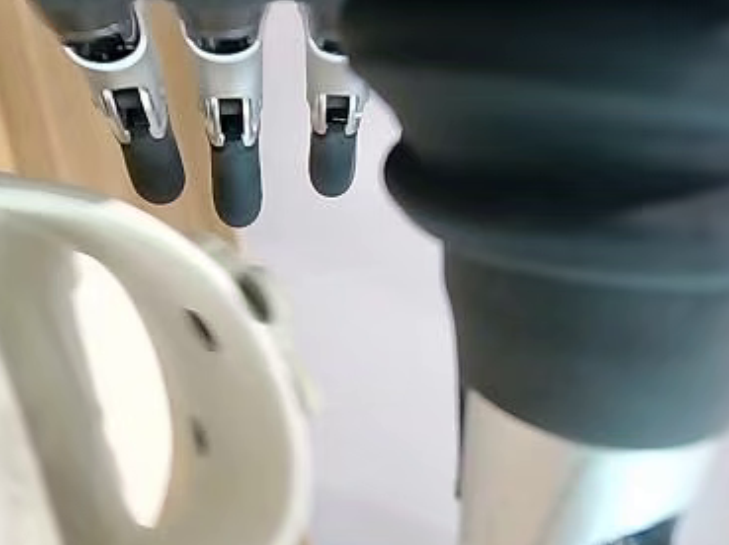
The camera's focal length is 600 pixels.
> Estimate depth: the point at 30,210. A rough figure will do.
0.10 m
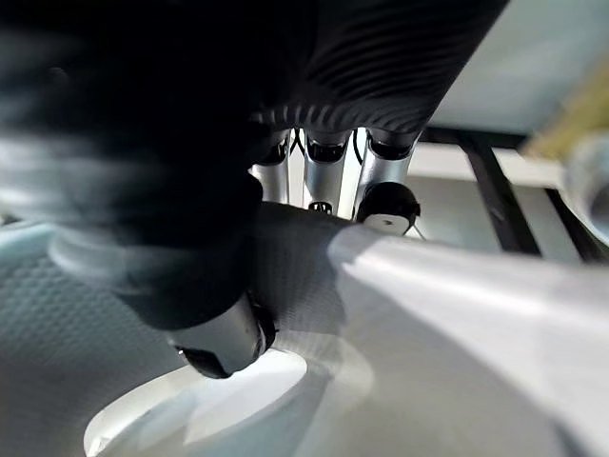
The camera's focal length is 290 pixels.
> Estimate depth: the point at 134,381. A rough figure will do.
0.08 m
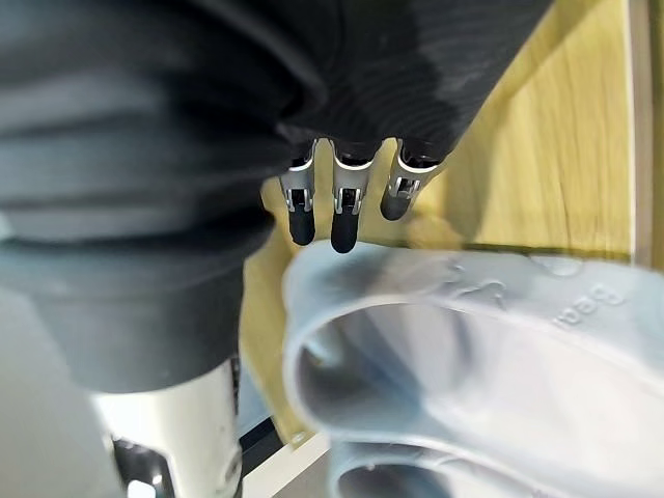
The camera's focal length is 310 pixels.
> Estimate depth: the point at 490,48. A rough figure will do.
0.05 m
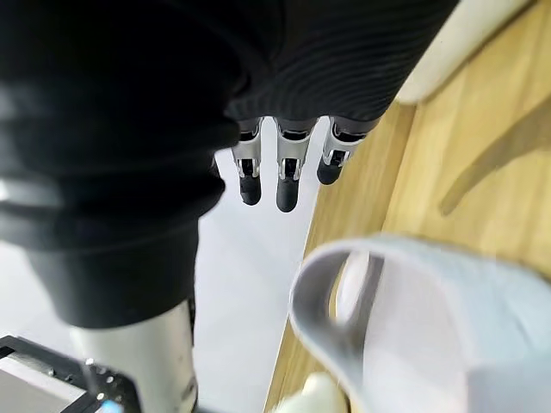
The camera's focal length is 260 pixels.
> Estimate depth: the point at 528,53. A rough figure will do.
0.09 m
